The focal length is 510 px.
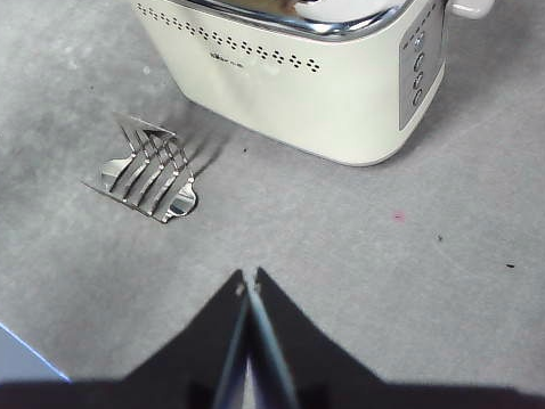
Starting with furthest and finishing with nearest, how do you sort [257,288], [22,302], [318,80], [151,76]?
[151,76], [22,302], [318,80], [257,288]

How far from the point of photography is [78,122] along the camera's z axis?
557mm

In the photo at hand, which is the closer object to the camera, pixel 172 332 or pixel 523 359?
pixel 523 359

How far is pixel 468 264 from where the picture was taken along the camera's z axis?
0.41m

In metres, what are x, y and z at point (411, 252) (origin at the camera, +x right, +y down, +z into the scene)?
(0.111, 0.038, 0.421)

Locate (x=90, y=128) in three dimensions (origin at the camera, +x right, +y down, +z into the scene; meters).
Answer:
(-0.198, -0.083, 0.550)

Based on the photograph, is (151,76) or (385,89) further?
(151,76)

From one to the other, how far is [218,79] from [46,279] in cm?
24.8

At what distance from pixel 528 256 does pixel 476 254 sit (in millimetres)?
36

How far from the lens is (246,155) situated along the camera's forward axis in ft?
1.62

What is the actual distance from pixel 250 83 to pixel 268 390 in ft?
1.09

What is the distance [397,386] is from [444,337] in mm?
355

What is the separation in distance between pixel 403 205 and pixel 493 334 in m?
0.12

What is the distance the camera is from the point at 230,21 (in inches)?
13.38

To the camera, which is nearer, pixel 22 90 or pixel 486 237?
pixel 486 237

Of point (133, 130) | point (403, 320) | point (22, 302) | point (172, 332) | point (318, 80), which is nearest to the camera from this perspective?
point (318, 80)

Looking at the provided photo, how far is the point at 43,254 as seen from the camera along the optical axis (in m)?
0.49

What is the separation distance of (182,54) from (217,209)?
5.59 inches

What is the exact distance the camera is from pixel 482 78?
478mm

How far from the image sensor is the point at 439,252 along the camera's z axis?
1.365 ft

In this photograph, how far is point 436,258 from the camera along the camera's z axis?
0.41 meters

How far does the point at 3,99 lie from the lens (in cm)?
59.6

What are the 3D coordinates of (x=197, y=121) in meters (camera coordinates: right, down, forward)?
(-0.077, -0.086, 0.524)
